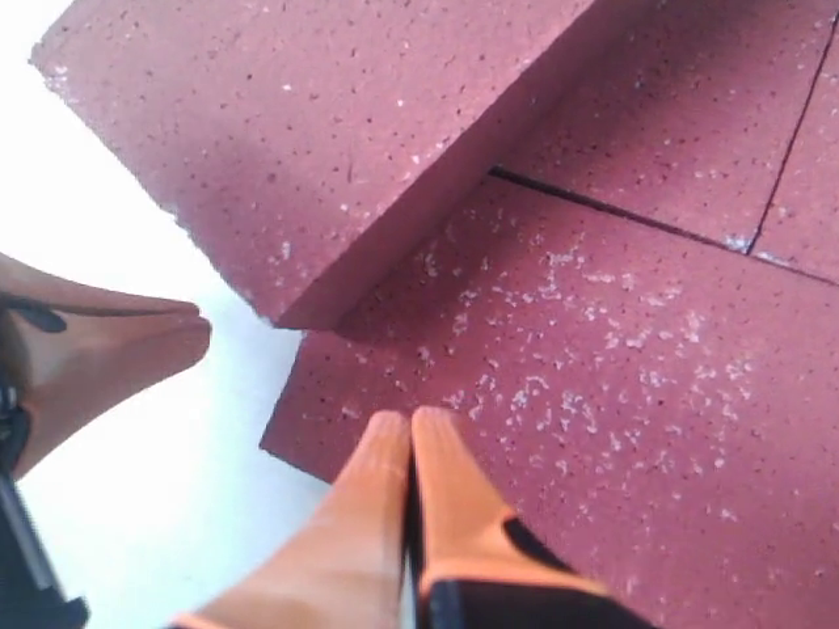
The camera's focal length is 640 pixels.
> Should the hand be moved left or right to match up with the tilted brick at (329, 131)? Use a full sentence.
The tilted brick at (329, 131) lies to the gripper's left.
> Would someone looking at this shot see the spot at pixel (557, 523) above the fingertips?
No.
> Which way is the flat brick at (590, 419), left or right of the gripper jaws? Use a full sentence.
In this image, the flat brick at (590, 419) sits on the gripper's right.
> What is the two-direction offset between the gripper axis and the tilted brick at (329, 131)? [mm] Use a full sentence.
In the tool frame, pointing the fingers straight at the tilted brick at (329, 131) calls for a shift of 23 mm left and 50 mm up.
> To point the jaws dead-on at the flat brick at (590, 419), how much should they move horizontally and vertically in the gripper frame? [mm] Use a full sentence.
Aligning the claw with the flat brick at (590, 419) in the tool frame takes 56 mm right and 39 mm down.
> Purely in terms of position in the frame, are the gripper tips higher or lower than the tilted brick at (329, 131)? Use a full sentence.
The gripper tips are lower in the frame.
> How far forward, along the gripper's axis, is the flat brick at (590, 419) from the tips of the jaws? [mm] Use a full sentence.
Measured along the approach axis, the fingertips are short of the flat brick at (590, 419) by 74 mm.
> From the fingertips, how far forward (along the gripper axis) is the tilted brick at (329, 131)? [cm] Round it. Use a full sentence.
Depth-wise, along the approach, the tilted brick at (329, 131) lies in front of the fingers by 8 cm.
